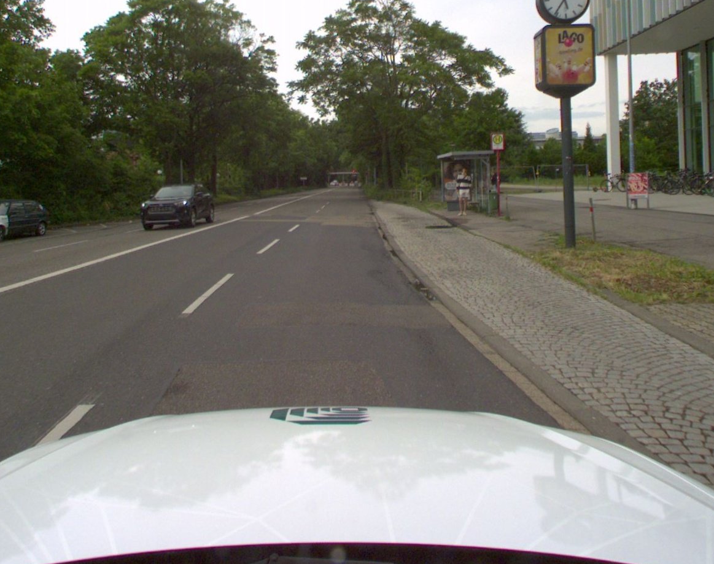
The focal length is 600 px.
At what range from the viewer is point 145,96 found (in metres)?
41.0

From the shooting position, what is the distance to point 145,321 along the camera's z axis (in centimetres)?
669

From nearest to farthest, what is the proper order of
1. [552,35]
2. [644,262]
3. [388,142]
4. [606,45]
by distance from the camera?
[644,262] → [552,35] → [606,45] → [388,142]

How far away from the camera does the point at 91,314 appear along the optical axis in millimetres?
6967

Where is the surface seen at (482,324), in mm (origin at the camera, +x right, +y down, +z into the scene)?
(1346, 423, 6813)

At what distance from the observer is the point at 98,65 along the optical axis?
36335mm

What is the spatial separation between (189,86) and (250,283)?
3314 cm

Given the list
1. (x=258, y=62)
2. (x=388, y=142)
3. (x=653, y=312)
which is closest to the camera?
(x=653, y=312)

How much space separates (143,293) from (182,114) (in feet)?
113

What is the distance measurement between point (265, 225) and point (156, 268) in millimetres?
10900

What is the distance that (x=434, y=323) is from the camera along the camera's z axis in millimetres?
6877

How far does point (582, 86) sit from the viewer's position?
11.3 meters

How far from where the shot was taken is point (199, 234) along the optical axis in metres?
17.7

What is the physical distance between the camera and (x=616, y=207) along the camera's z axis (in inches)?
881

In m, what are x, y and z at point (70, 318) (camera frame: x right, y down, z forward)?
(-3.30, 0.41, 6.76)

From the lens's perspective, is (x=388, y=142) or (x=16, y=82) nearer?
(x=16, y=82)

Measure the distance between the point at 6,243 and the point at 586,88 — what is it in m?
18.0

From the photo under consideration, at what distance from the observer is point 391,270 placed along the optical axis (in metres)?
10.9

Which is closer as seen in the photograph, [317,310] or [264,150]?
[317,310]

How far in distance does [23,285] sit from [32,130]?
18.6 meters

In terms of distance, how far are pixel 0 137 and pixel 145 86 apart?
18718mm

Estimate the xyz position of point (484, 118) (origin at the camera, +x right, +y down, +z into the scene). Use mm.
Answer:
(12148, -15535, 56486)

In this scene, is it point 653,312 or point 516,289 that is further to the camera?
point 516,289
